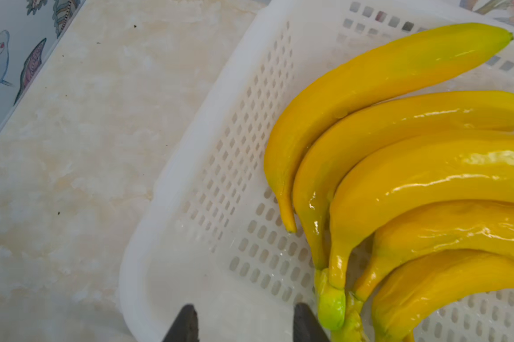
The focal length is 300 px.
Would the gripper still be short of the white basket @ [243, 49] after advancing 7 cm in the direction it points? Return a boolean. true
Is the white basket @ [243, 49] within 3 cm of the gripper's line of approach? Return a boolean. false
